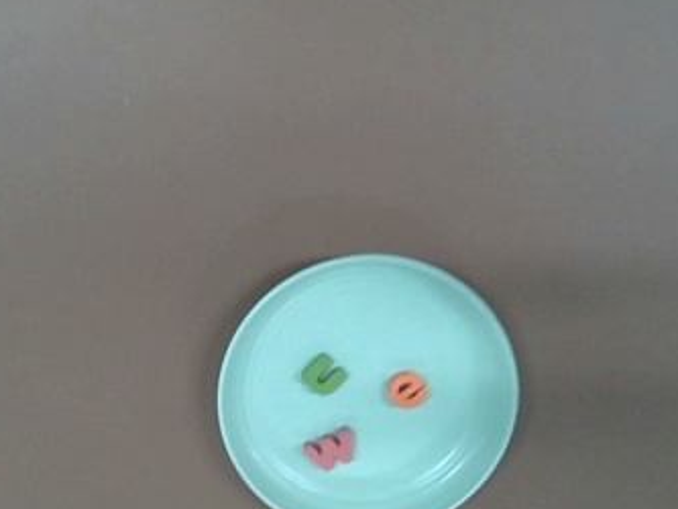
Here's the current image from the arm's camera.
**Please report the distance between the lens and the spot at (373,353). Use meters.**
Around 0.532 meters.

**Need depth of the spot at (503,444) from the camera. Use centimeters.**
Around 52.6 centimeters.

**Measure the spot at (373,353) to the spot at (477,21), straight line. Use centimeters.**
Around 22.1 centimeters.

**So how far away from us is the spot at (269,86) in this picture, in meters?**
Around 0.500 meters.

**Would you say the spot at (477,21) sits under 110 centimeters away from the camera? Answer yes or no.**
Yes.

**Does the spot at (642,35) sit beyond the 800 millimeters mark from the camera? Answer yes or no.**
No.

